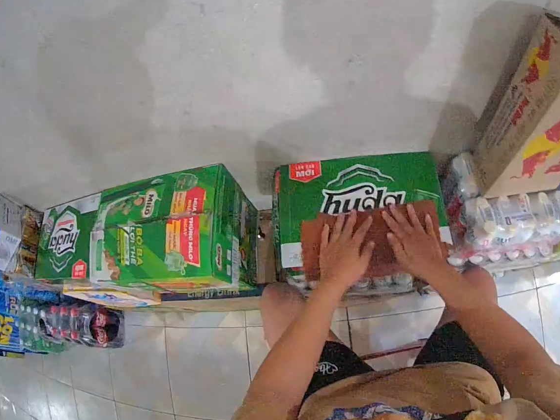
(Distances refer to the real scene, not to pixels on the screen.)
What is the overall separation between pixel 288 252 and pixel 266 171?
0.745ft

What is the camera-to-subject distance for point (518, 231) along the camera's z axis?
0.494m

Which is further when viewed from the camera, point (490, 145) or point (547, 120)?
point (490, 145)

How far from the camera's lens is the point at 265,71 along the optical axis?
0.452 m

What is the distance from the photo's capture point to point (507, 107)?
1.233 ft

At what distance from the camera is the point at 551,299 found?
79.9 centimetres

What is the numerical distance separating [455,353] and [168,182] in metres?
0.699

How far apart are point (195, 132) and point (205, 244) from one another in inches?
8.91

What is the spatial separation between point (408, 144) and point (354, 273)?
11.99 inches

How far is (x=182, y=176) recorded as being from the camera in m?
0.673

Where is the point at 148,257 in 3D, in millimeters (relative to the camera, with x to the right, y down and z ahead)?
(-298, 97, 620)

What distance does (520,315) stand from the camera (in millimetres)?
858

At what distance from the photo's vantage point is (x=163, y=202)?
2.176 ft

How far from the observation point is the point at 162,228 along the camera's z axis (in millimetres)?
632

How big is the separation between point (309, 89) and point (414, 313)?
0.892 metres

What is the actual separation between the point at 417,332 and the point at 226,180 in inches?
34.08

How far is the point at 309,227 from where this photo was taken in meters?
0.614

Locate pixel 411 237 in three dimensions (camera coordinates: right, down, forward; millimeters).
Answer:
(251, 52, 537)

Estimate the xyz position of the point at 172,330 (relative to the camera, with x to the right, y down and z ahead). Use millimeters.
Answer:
(-494, 503, 1184)
